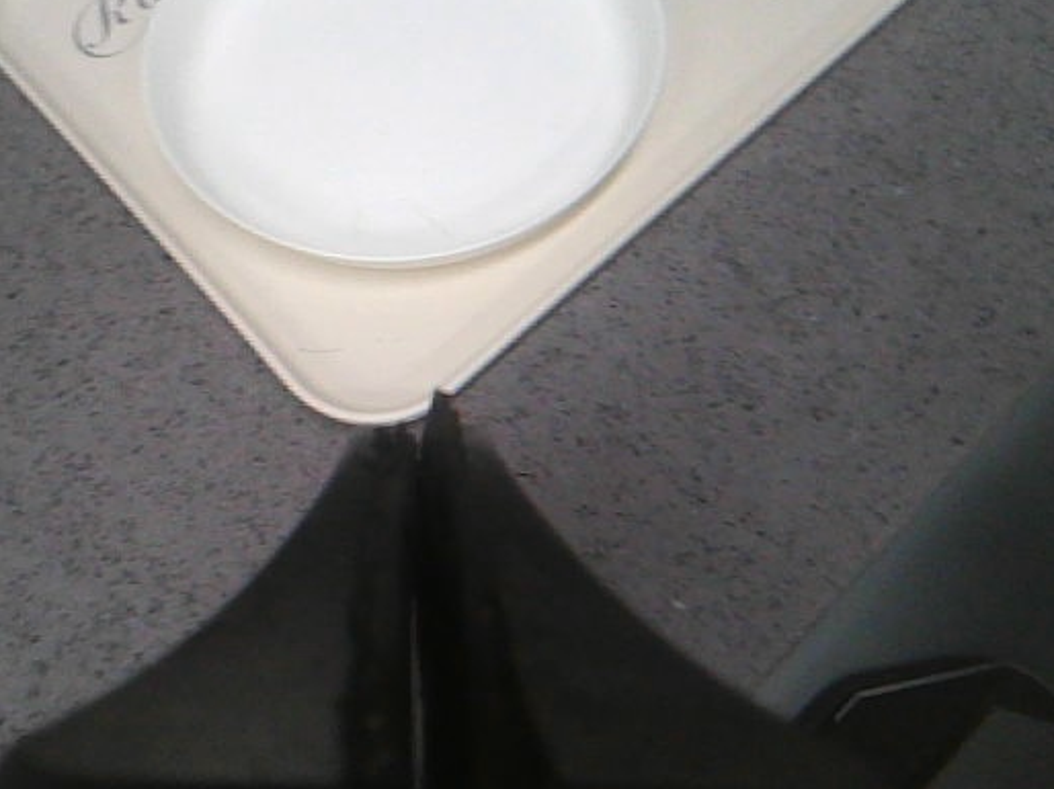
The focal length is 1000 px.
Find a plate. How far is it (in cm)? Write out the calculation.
Pixel: (407, 58)
Endpoints: (144, 62), (663, 62)
Span in the image = 663 - 144 = 519 px
True span ≈ 18.3 cm
Distance = focal length × true span / span in the image = 1000 × 18.3 / 519 = 35.3 cm
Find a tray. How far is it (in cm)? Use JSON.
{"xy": [361, 341], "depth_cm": 32.0}
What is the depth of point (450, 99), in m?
0.362
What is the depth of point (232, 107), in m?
0.369
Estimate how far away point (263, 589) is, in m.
0.082
